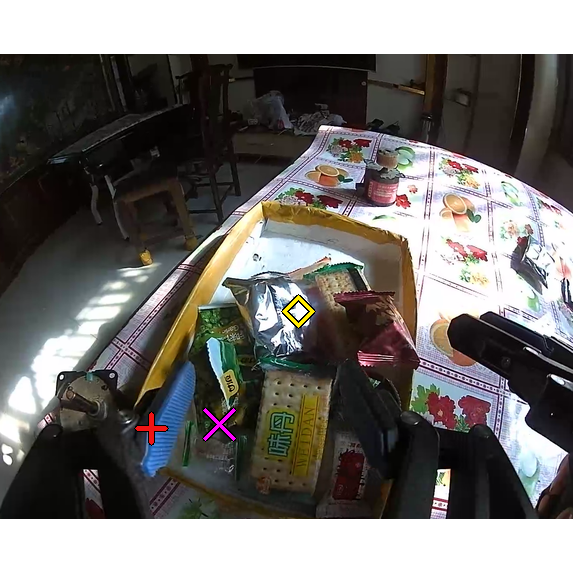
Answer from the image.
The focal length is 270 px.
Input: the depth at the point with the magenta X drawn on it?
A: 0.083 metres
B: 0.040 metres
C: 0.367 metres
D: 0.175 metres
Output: D
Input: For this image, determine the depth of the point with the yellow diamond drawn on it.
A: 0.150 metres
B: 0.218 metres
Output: B
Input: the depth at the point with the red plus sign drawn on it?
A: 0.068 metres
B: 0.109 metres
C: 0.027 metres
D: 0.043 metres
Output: A
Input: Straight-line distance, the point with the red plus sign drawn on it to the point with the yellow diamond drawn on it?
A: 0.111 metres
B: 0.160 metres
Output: B
